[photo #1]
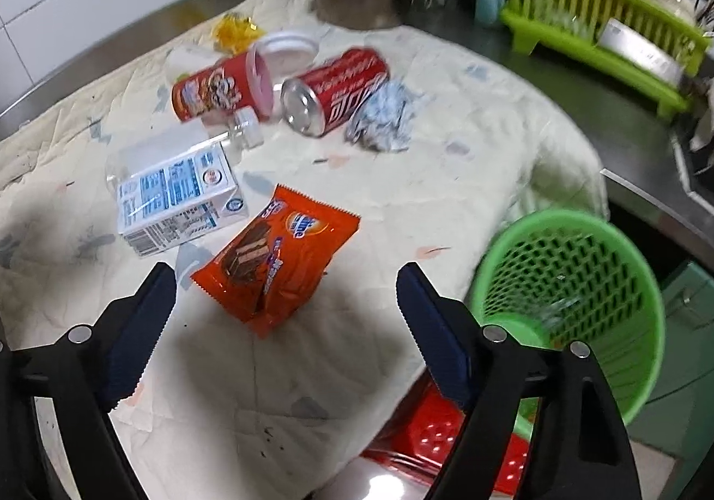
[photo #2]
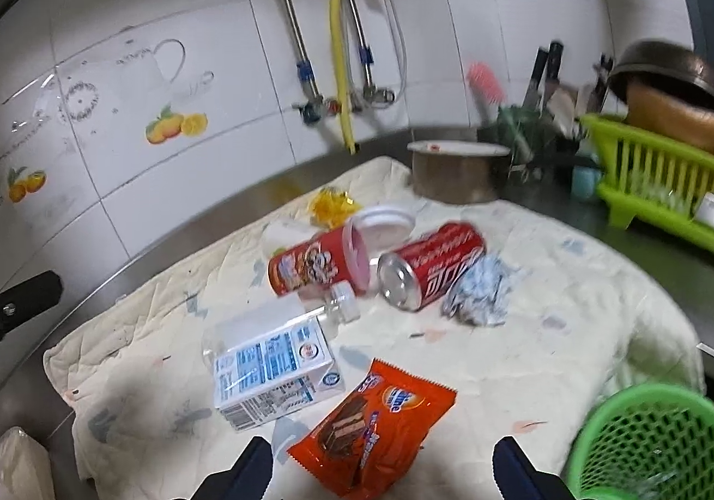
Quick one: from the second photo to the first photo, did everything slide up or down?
Up
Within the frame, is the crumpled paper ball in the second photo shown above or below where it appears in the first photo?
Below
